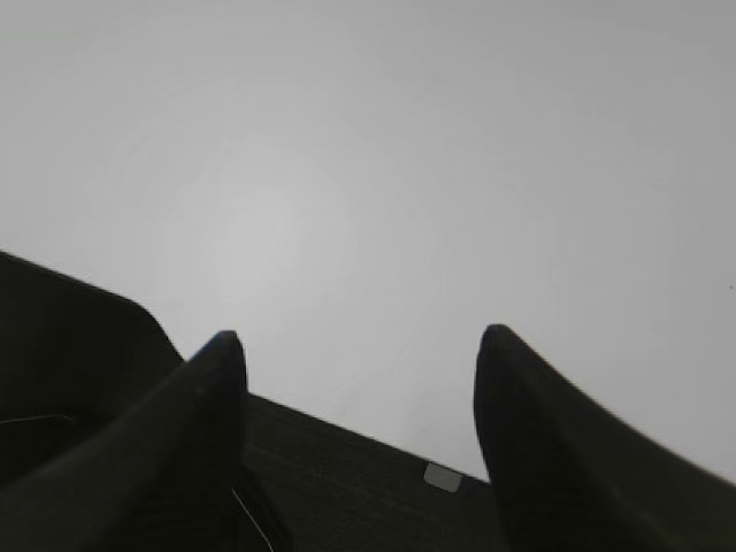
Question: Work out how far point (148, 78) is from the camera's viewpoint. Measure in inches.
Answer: 14.2 inches.

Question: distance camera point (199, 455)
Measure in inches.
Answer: 3.5 inches.

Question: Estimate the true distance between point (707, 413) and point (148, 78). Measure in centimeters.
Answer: 38.4 centimeters.

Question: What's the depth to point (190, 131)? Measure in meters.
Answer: 0.351 meters.

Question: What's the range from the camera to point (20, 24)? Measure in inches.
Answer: 14.5 inches.

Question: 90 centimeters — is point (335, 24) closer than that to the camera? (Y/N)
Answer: Y.

